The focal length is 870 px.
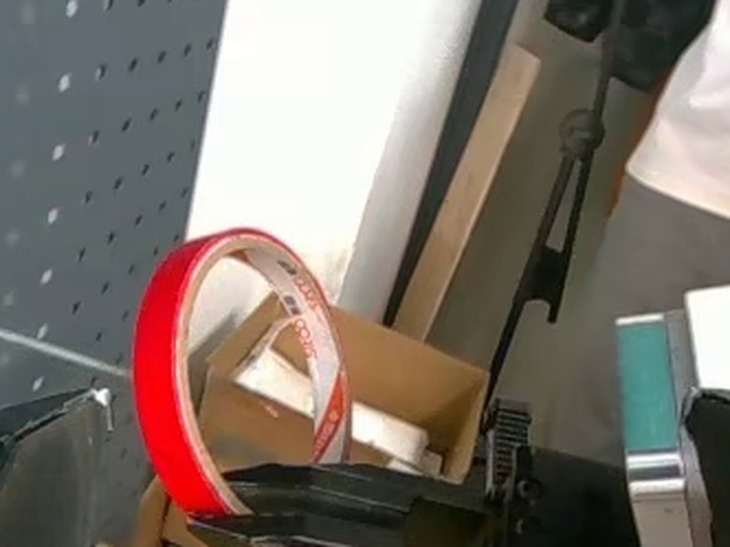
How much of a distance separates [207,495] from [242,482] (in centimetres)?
1.1

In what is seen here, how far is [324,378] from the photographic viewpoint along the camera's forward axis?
25.5 centimetres

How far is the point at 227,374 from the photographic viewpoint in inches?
35.62

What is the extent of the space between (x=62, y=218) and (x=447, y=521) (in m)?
0.197

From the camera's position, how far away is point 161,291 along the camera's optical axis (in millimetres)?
191

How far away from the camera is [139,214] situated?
1.238 ft

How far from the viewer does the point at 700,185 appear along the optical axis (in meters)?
0.927

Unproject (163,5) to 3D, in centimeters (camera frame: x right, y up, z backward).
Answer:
(-7.7, 10.2, -33.6)

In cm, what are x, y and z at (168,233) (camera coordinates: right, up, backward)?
(-9.4, 1.8, -41.3)

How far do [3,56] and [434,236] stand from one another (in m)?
1.134

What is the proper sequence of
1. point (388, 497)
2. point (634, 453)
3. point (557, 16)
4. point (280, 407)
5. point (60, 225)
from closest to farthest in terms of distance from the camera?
point (634, 453), point (388, 497), point (60, 225), point (280, 407), point (557, 16)

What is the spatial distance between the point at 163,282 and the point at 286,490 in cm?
5.4

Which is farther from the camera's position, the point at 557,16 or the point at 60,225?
the point at 557,16

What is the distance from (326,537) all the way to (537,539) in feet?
0.146

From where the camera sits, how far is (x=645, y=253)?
94.0 centimetres

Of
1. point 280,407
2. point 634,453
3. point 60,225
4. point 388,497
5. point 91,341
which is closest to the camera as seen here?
point 634,453

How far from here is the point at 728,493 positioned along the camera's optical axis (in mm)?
98

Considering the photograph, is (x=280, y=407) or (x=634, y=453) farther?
(x=280, y=407)

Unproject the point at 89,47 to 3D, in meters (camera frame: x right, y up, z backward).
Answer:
(-0.094, 0.077, -0.297)

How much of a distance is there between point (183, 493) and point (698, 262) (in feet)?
2.766

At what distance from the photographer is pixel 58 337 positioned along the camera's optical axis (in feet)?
1.118

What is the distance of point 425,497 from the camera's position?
7.45 inches

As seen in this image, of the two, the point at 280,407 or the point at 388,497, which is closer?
the point at 388,497
